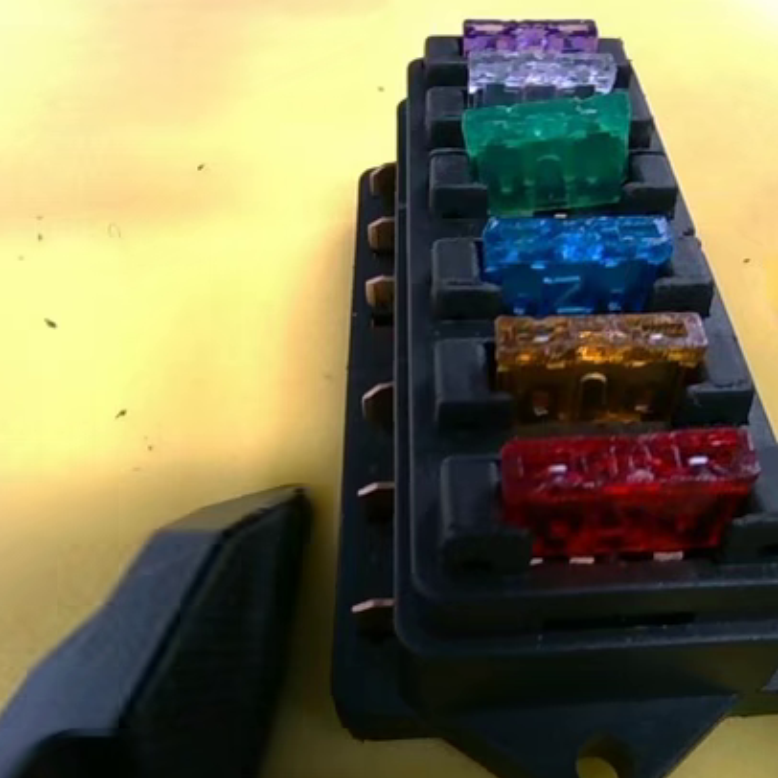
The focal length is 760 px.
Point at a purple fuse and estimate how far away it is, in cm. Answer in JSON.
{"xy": [480, 31], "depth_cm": 12.0}
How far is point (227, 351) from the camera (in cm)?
11.7
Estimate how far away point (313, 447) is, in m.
0.106
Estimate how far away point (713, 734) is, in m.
0.085
